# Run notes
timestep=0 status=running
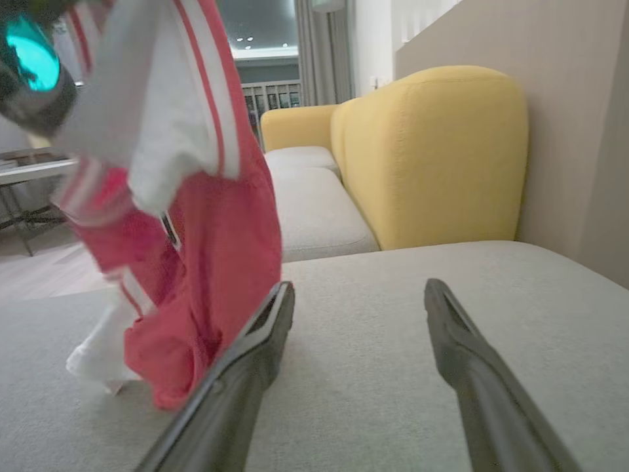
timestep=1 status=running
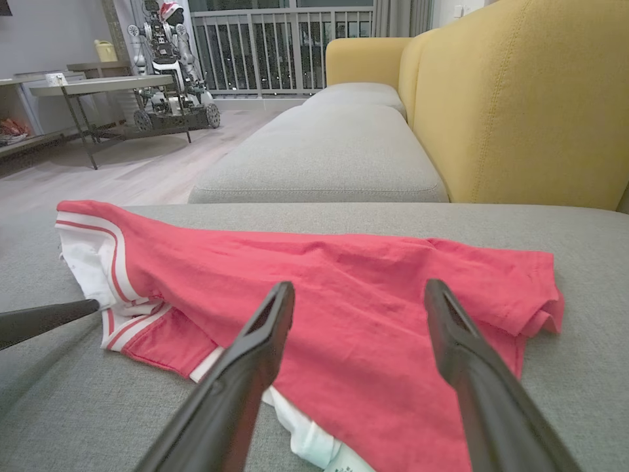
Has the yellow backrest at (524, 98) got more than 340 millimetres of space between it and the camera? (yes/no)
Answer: Yes.
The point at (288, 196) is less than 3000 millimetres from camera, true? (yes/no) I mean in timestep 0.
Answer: Yes.
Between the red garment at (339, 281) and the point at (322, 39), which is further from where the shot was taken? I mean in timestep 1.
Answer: The point at (322, 39).
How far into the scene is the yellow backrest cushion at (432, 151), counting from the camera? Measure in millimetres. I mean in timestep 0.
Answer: 643 millimetres.
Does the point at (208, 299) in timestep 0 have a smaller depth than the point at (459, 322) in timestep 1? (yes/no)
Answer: No.
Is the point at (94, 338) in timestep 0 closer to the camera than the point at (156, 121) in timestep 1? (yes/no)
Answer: Yes.
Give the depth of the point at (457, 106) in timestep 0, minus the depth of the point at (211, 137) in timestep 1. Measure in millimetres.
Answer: -2197 millimetres.
